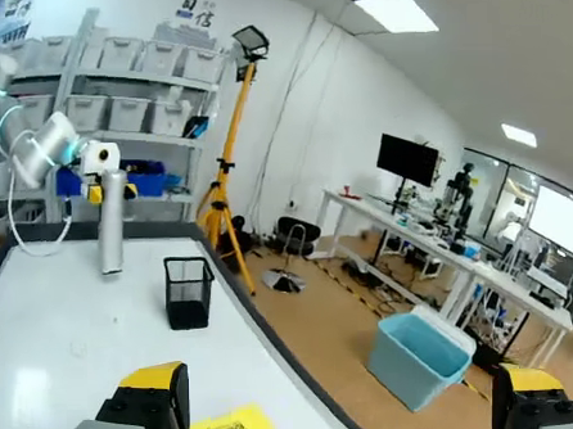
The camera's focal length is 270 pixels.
* **spatial distance the surface at x=400, y=58 to the probe located at x=112, y=226 (m):** 3.75
* **which nearer the surface at x=352, y=239 or the probe located at x=112, y=226:** probe located at x=112, y=226
* **lens-to-surface at x=357, y=244 distance (m):** 3.66
* **depth to the surface at x=324, y=247 (m):** 3.14
* **distant one of the surface at x=527, y=290, the surface at x=185, y=211:** surface at x=185, y=211
* **the surface at x=297, y=46 depth value (m):** 2.48
